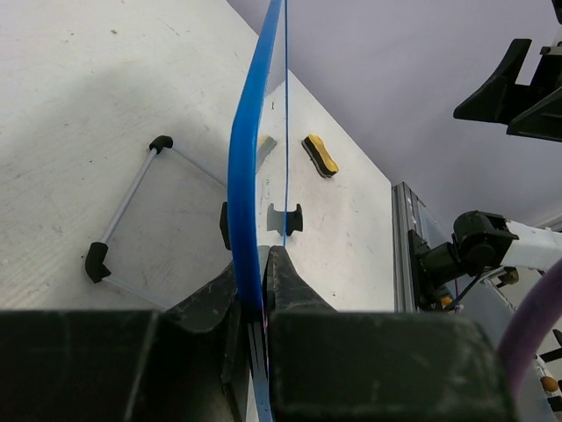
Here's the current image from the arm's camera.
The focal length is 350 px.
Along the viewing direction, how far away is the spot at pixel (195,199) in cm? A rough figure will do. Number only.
31
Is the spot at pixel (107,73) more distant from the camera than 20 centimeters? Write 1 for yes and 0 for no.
1
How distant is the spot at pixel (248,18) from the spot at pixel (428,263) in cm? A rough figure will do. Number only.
60
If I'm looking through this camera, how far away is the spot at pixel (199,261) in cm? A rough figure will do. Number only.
28
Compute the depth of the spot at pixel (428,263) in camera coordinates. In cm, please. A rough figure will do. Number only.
59
